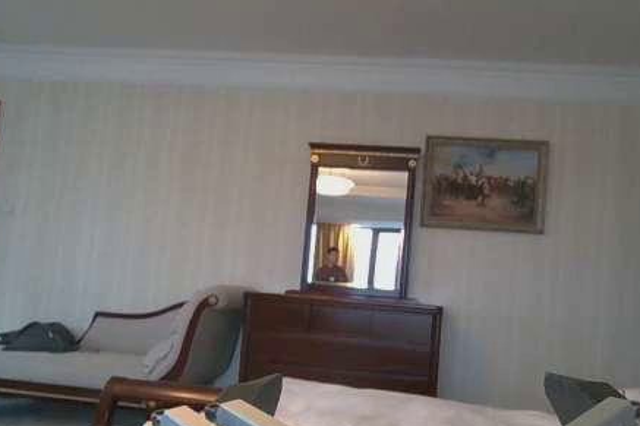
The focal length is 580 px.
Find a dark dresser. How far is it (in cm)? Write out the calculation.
Location: (362, 341)
Endpoints: (244, 333), (438, 349)
Apparent size = √((438 − 244)² + (349 − 333)²) = 195 px
Actual size ≈ 108.0 cm
Distance from the camera = focal length × actual size ÷ apparent size = 580 × 108.0 ÷ 195 = 321.2 cm
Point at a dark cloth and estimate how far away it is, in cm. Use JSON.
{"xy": [50, 337], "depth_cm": 347.7}
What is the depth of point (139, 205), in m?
3.803
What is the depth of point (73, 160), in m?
3.863
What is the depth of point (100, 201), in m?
3.825
